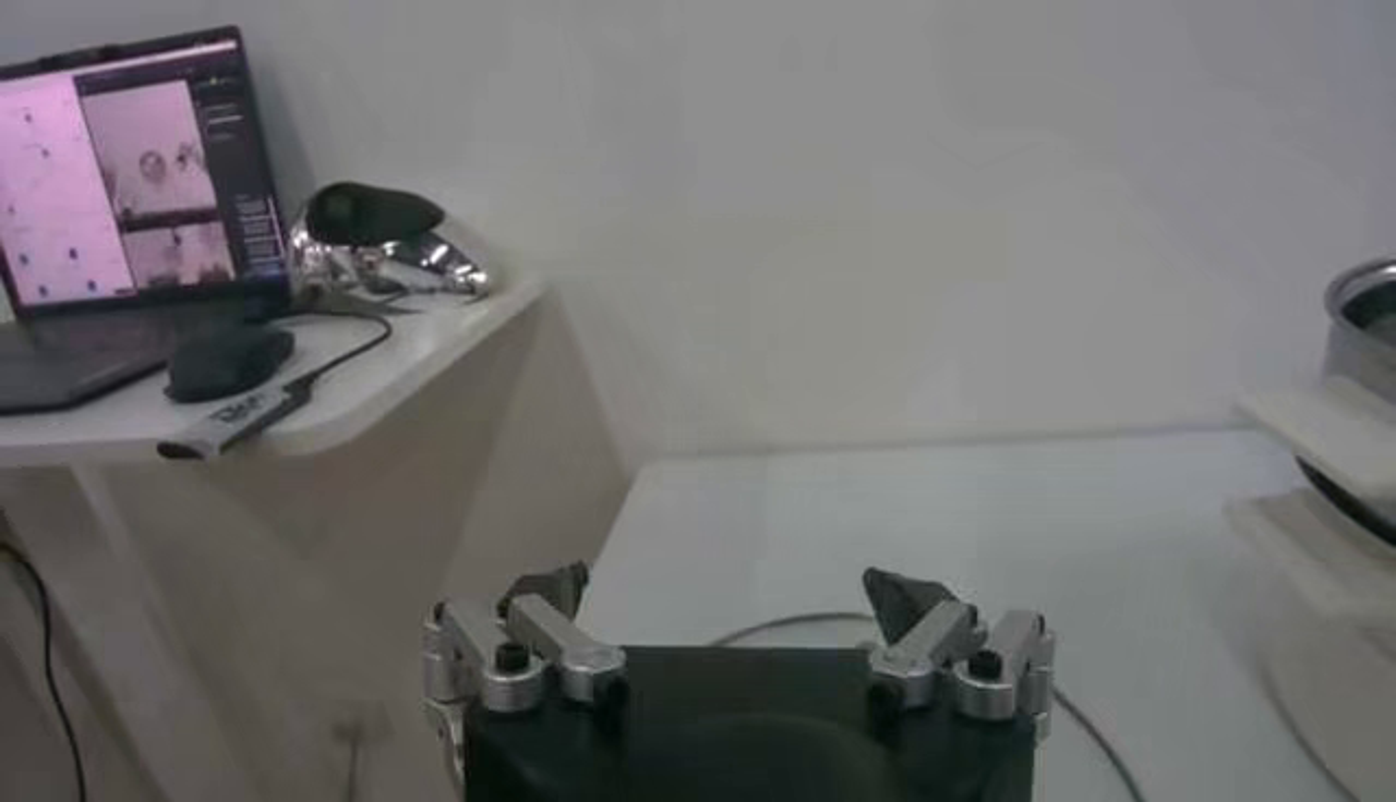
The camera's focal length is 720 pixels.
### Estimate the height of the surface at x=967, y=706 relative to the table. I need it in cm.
24.1 cm

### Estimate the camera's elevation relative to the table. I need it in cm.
35.4 cm

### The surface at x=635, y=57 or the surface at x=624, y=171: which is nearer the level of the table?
The surface at x=624, y=171

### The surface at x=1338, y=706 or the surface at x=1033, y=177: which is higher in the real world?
The surface at x=1033, y=177

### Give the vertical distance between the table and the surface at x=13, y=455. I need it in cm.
20.1 cm

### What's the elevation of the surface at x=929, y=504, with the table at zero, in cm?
0.0 cm

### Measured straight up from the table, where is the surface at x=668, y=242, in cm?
21.6 cm

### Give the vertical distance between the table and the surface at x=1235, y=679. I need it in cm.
0.0 cm

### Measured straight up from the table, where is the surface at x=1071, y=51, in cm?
33.1 cm

